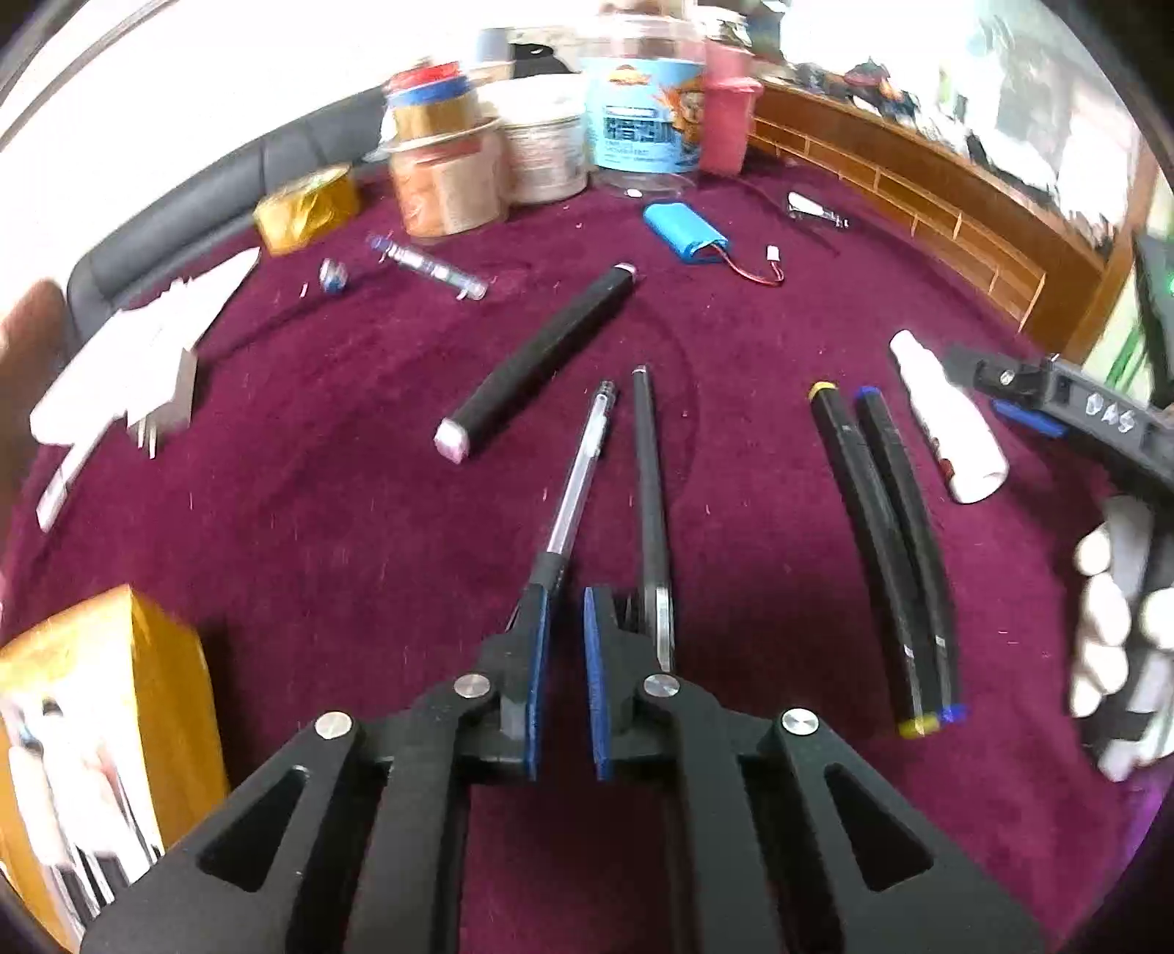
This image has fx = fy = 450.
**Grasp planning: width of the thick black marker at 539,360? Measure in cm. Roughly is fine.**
2 cm

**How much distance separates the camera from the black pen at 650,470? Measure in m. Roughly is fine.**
0.16 m

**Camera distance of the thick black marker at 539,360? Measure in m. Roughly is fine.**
0.19 m

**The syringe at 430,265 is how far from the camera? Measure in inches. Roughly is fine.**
10 in

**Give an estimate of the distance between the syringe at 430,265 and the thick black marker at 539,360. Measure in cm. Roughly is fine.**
13 cm

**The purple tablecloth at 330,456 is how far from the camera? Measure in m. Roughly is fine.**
0.18 m

